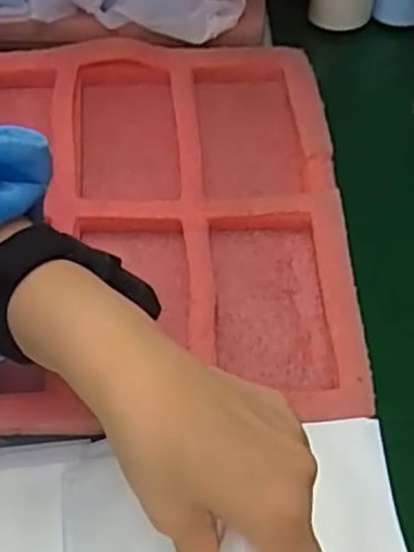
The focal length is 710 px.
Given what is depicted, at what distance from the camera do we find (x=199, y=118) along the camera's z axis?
592 mm

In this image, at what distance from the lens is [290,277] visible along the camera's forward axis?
507 millimetres

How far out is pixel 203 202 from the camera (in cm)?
51.9

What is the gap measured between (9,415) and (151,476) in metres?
0.159

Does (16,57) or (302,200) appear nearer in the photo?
(302,200)

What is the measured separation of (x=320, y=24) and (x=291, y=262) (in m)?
0.279

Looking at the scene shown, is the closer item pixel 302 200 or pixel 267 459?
pixel 267 459

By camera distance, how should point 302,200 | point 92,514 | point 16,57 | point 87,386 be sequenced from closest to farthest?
point 87,386 < point 92,514 < point 302,200 < point 16,57

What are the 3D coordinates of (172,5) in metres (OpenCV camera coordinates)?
(-0.032, -0.213, 0.612)

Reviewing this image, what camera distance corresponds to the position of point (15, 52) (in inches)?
23.15

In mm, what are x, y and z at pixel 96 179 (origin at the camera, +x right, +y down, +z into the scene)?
(-83, -69, 533)

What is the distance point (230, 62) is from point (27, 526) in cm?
40.8

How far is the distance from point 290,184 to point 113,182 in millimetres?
129

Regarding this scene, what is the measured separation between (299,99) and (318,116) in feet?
0.126

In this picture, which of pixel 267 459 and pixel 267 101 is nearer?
pixel 267 459

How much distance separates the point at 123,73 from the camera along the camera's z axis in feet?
1.971

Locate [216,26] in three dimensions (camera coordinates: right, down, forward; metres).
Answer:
(0.004, -0.200, 0.627)

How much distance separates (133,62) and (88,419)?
1.038ft

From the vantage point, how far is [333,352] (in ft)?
1.524

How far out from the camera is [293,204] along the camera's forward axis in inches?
20.69

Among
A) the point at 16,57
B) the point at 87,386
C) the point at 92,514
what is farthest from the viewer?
the point at 16,57

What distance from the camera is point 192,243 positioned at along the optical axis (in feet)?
1.640

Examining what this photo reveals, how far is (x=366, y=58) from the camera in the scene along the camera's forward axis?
2.413 ft
